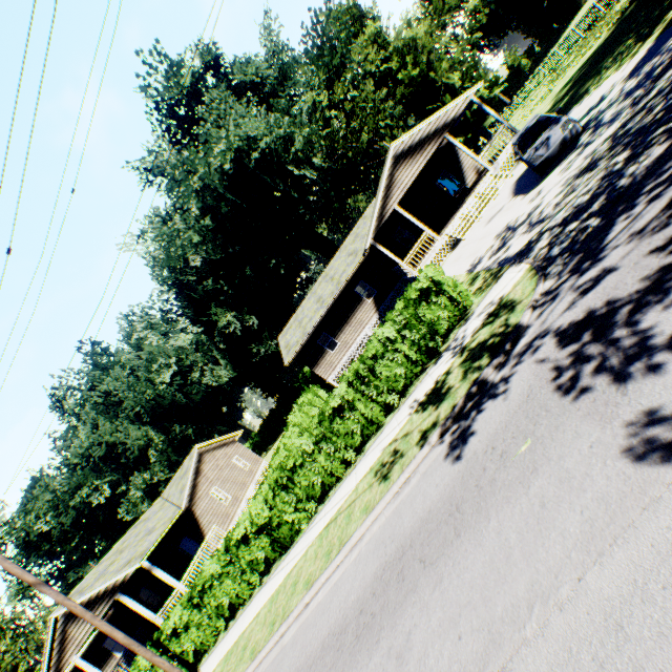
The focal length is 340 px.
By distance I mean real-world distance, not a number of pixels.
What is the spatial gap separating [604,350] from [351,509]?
24.3 ft

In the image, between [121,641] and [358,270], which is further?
[358,270]

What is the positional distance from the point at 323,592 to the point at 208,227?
36527 millimetres

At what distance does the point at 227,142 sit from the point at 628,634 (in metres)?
38.2

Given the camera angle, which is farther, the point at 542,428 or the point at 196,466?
the point at 196,466

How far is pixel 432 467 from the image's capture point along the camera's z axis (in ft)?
24.3

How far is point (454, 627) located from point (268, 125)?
130 ft

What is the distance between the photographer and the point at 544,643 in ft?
11.3

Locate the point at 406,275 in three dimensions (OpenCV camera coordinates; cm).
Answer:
(497, -424, 2358)

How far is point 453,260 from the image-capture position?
1883 cm

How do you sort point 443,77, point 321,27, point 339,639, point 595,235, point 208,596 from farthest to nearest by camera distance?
point 443,77 → point 321,27 → point 208,596 → point 595,235 → point 339,639

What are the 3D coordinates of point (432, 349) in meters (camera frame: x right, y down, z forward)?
(3.32, 0.45, 11.59)

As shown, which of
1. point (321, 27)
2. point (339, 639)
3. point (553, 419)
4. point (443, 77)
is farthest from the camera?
point (443, 77)

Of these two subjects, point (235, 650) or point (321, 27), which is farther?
point (321, 27)

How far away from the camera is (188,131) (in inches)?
1711

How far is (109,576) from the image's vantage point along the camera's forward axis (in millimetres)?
17922

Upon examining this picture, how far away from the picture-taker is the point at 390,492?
26.7 ft

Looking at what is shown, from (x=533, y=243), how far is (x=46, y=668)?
103 feet

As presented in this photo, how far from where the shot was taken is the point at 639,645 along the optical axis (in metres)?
2.82

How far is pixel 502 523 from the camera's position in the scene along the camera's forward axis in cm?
482

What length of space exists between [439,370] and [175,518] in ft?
64.8

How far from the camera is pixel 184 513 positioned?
23031 millimetres

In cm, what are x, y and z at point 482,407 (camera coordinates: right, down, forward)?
(311, 153, 714)
